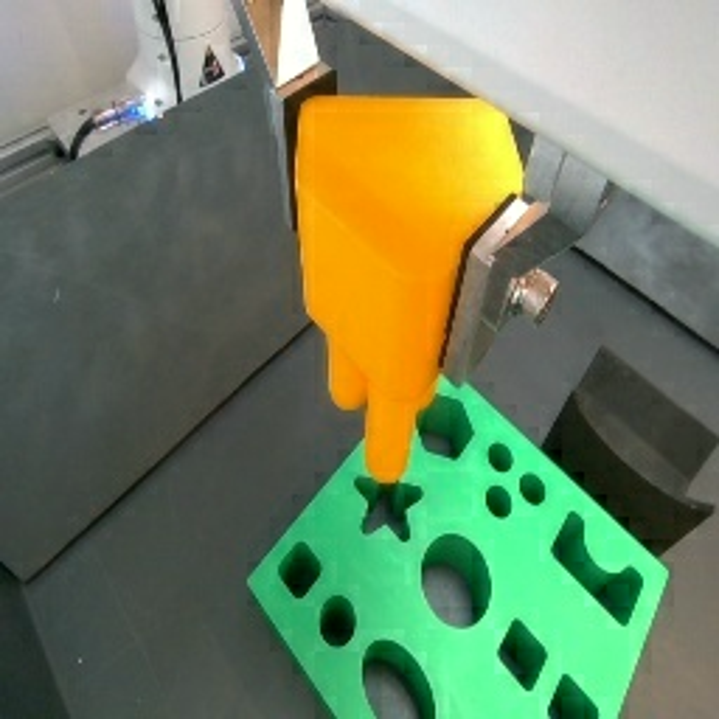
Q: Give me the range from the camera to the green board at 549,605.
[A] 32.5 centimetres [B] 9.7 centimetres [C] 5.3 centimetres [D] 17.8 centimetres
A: [A] 32.5 centimetres
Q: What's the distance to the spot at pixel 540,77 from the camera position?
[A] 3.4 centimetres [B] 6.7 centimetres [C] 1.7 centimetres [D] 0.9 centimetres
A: [B] 6.7 centimetres
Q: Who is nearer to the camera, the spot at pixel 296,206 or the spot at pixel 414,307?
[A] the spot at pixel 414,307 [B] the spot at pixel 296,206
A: [A] the spot at pixel 414,307
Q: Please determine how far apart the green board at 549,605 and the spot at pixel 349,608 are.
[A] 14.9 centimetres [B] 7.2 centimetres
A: [A] 14.9 centimetres
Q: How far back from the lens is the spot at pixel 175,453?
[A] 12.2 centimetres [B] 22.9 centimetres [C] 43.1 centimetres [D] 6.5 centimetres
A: [C] 43.1 centimetres
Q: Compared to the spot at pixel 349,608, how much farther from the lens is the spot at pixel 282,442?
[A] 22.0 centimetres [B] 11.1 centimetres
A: [B] 11.1 centimetres
